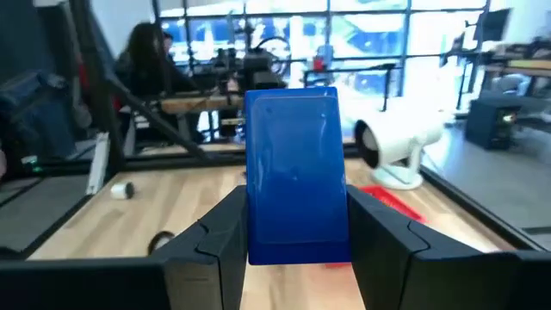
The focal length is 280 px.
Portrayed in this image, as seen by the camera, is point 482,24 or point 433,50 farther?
point 433,50

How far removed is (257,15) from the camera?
3.877 metres

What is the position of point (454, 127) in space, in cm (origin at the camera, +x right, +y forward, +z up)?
(233.6, 360.7, 31.8)

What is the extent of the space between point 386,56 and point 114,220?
443.7cm

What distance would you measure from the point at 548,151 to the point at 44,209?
392.2cm

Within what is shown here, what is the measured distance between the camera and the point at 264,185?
0.093 meters

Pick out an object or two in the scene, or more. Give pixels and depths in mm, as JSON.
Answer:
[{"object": "blue block", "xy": [296, 176], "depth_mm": 93}]

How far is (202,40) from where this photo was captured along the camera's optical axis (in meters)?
3.735

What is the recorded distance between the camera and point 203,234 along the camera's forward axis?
0.221 ft

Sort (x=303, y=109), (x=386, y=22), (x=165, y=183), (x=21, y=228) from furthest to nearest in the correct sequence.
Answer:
(x=386, y=22), (x=165, y=183), (x=21, y=228), (x=303, y=109)

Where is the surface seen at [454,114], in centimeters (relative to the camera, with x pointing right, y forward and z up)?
(232.5, 358.9, 48.2)

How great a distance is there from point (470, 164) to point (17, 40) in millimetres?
4275

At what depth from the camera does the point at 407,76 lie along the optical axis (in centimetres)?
424.4

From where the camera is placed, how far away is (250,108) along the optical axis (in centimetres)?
9.6

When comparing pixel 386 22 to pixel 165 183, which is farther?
pixel 386 22

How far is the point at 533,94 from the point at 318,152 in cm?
397.0

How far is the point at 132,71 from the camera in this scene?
1.864m

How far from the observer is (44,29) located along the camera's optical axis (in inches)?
111.94
